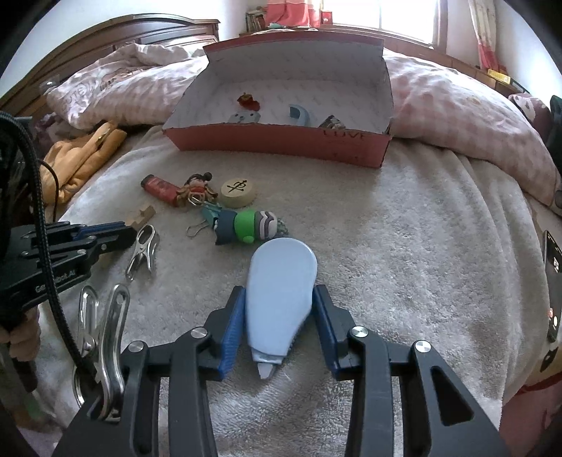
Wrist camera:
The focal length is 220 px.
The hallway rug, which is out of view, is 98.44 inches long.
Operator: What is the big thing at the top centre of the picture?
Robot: It is an open box with a pale inside and a reddish outside.
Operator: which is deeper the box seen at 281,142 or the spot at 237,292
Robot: The box seen at 281,142 is deeper.
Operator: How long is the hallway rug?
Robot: The hallway rug is 98.44 inches long.
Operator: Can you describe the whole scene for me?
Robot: A black gripper reaches over a grey blanket on a bed, with a pale blue, rounded object between its fingers. Several small items lie beyond it, near an open box with a reddish outside and a pale inside. Checked bedding, a wooden headboard and a bright window fill the background.
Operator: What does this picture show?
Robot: It shows a black gripper over a bed covered with a grey blanket, where small objects are scattered in front of an open box.
